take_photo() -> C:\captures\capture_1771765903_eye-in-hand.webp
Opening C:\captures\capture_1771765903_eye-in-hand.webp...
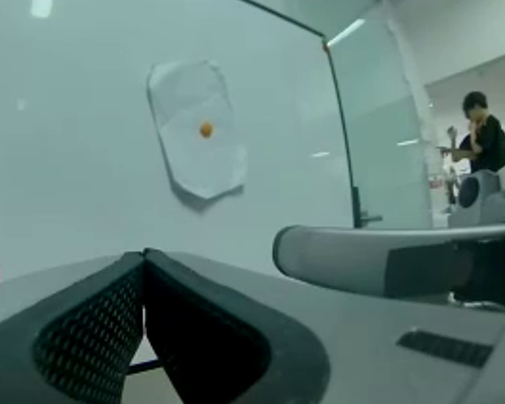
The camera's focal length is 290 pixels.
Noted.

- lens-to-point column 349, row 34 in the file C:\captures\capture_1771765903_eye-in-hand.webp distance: 131.5cm.
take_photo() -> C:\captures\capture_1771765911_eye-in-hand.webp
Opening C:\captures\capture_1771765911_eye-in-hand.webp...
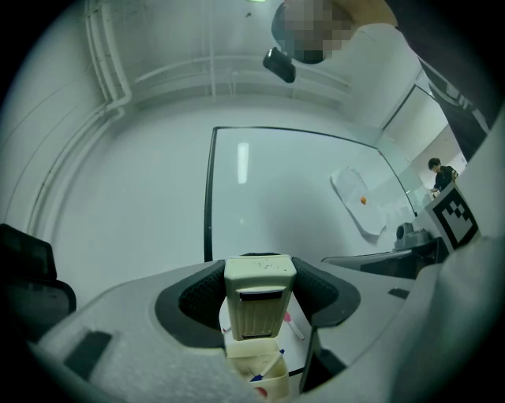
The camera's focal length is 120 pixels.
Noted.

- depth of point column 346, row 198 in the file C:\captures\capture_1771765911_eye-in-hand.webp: 36.8cm.
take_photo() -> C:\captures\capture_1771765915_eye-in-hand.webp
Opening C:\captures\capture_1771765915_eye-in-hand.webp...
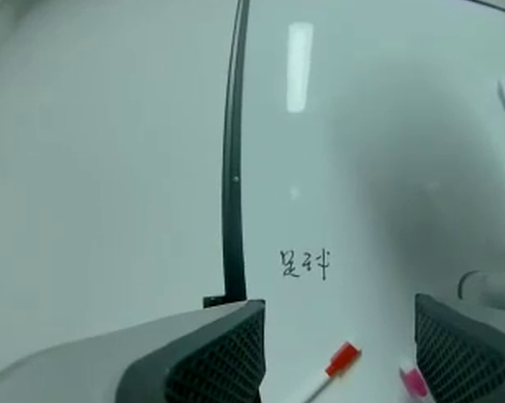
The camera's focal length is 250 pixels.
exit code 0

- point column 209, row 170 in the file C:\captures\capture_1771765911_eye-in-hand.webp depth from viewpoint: 35.9cm.
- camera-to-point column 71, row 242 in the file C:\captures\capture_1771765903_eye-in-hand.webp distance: 41.1cm.
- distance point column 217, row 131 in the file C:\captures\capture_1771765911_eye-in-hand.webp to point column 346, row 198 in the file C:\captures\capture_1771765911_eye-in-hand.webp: 57.2cm.
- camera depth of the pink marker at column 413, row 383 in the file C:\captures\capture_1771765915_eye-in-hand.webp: 17.9cm.
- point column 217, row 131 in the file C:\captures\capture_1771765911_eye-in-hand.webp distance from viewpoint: 45.4cm.
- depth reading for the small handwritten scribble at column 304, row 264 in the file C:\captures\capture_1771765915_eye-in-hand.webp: 23.7cm.
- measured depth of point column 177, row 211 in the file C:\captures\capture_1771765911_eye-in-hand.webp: 29.0cm.
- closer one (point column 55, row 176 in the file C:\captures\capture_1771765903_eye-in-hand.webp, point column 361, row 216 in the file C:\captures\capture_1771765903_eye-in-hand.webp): Point column 55, row 176 in the file C:\captures\capture_1771765903_eye-in-hand.webp.
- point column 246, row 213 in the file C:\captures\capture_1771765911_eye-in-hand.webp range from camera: 31.1cm.
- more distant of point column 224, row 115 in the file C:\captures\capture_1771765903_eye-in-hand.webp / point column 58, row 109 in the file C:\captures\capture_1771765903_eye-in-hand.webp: Point column 224, row 115 in the file C:\captures\capture_1771765903_eye-in-hand.webp.
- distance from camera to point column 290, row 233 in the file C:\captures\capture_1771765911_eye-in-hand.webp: 29.7cm.
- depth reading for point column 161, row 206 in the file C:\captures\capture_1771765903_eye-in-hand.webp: 53.0cm.
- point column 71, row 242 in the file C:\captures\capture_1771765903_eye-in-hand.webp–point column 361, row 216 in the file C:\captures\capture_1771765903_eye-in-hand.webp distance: 97.7cm.
